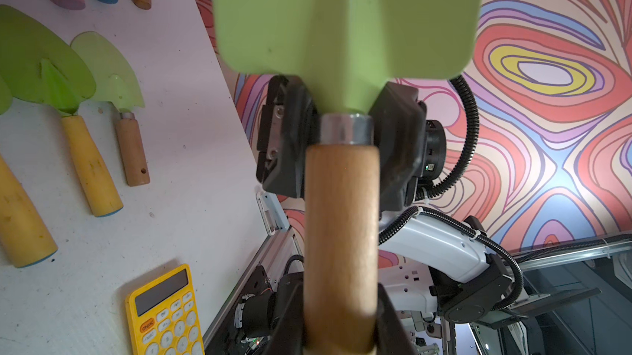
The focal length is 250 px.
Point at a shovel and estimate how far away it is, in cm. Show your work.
Location: (115, 77)
Edges: (92, 32), (149, 181)
Span in pixels = √((149 − 92)² + (181 − 32)²) = 160 px
Real span ≈ 19.1 cm
Distance from the camera = focal length × real span / span in pixels = 250 × 19.1 / 160 = 29.8 cm
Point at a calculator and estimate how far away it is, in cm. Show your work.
Location: (162, 312)
Edges: (130, 333), (199, 322)
Span in pixels = √((199 − 130)² + (333 − 322)²) = 70 px
Real span ≈ 8.5 cm
Distance from the camera = focal length × real span / span in pixels = 250 × 8.5 / 70 = 30.4 cm
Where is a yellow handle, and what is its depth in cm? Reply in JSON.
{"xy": [93, 172], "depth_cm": 25.6}
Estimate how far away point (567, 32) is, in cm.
52.9
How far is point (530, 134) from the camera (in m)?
0.590
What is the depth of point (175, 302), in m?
0.312
